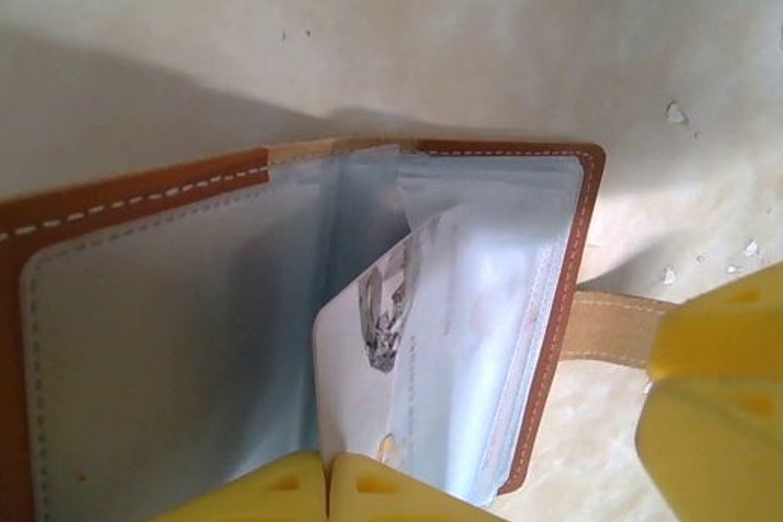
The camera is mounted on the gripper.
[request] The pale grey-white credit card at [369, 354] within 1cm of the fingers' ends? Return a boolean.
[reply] false
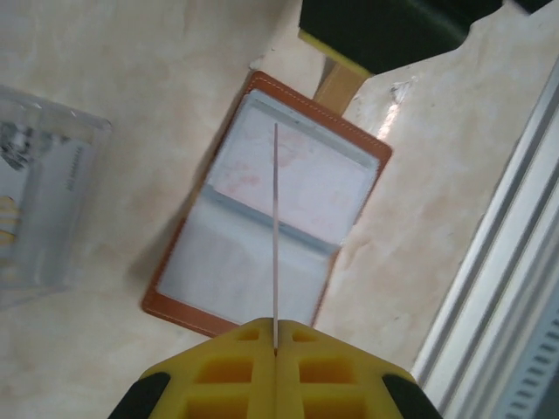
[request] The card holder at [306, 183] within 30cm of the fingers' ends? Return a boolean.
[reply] true
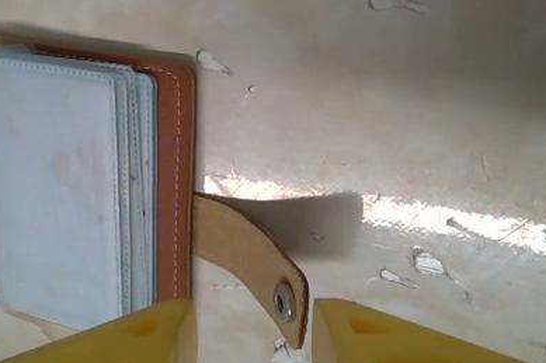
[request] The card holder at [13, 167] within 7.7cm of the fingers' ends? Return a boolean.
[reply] false
